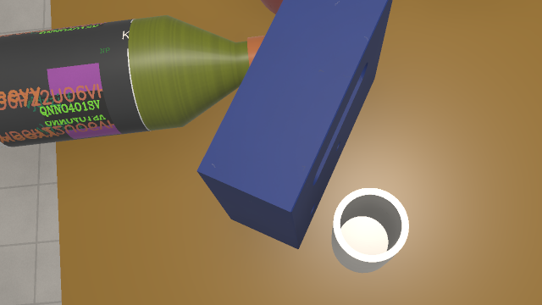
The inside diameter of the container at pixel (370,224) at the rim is 31 mm.
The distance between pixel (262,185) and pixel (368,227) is 123 mm.
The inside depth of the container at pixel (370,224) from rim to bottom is 56 mm.
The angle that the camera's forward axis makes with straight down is 17°.
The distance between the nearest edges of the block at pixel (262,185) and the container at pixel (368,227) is 14 mm.
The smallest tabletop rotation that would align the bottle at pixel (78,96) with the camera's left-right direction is 6°.
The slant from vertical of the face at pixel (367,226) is 90°.
